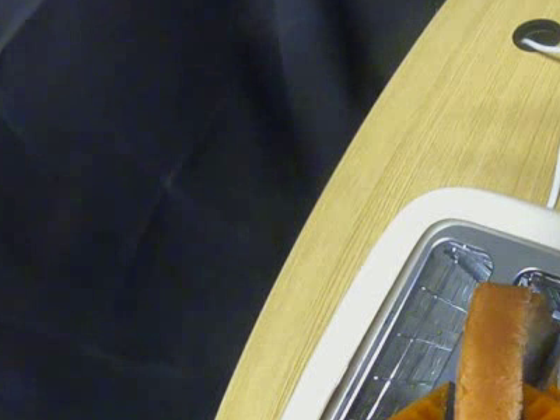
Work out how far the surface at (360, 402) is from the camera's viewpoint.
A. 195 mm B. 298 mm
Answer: A
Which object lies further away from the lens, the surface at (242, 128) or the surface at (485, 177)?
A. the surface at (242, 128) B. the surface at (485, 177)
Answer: A
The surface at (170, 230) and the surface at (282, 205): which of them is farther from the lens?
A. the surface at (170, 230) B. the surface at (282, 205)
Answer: B
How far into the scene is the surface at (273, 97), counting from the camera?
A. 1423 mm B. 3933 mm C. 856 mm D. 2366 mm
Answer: C
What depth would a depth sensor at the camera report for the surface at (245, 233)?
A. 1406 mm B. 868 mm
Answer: B
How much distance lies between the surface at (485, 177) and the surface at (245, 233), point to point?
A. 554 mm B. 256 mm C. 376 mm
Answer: A
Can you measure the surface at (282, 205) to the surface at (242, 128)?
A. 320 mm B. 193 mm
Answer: B
